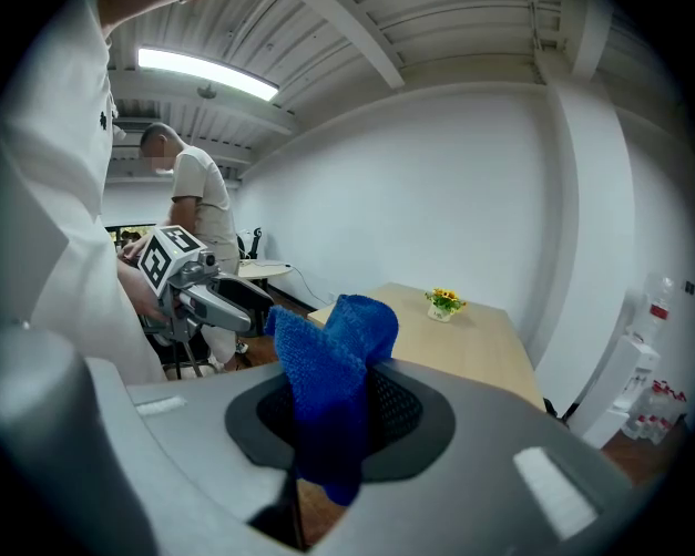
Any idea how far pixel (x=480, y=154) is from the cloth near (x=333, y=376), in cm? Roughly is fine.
The distance is about 148 cm.

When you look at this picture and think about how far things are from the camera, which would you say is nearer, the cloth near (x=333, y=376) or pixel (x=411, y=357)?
The cloth near (x=333, y=376) is nearer the lens.

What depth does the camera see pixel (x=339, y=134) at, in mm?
Looks like 1510 mm.

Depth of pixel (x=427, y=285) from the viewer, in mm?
That's 1241 mm.

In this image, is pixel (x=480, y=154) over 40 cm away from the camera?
Yes.

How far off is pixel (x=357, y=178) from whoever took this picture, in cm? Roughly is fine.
Pixel (x=357, y=178) sits about 148 cm away.

